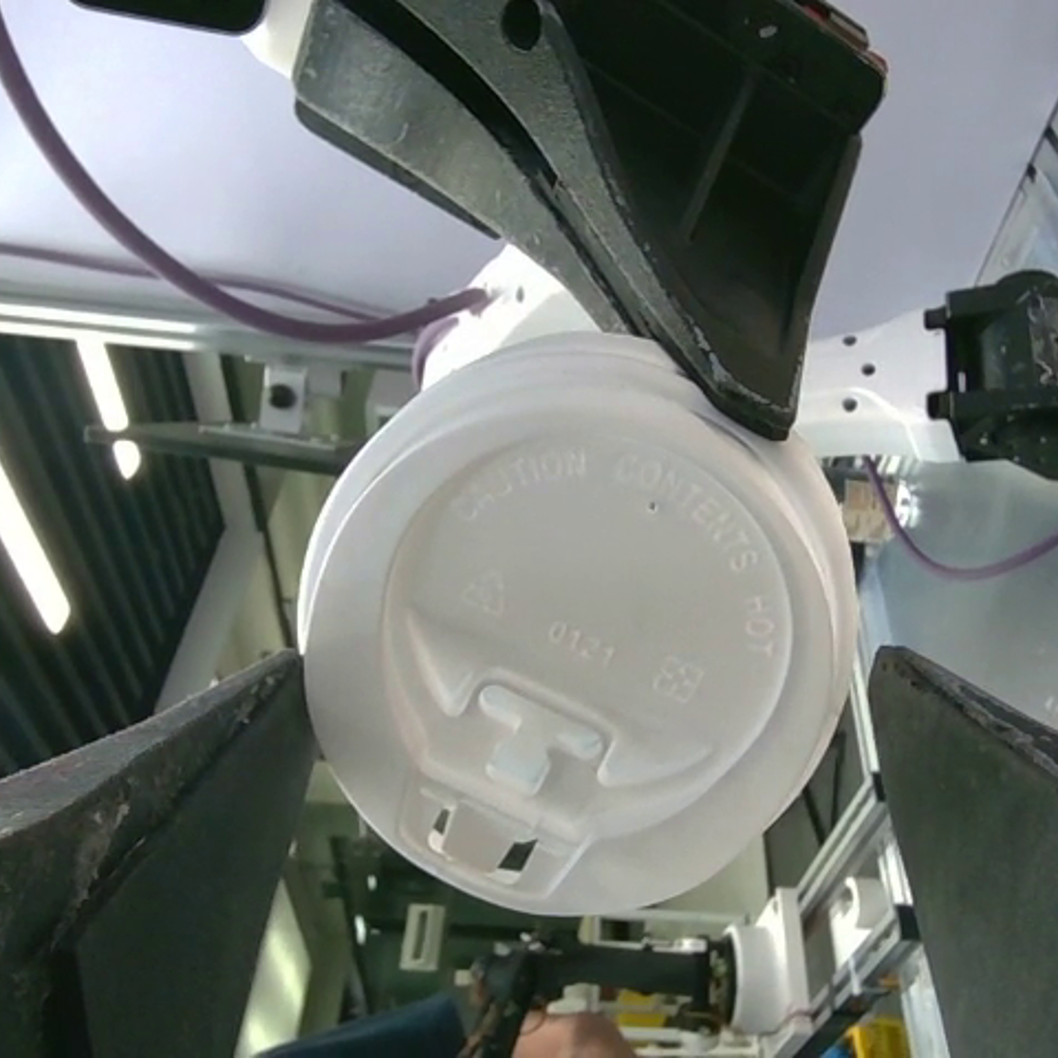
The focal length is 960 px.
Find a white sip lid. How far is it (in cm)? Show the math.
Pixel: (583, 607)
Endpoints: (342, 475), (804, 783)
Size in pixels = √((804 − 342)² + (783 − 475)²) = 555 px
True size ≈ 8.0 cm
Depth = focal length × true size / size in pixels = 960 × 8.0 / 555 = 13.8 cm
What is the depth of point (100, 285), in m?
0.802
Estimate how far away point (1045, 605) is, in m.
0.631
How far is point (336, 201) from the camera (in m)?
0.741
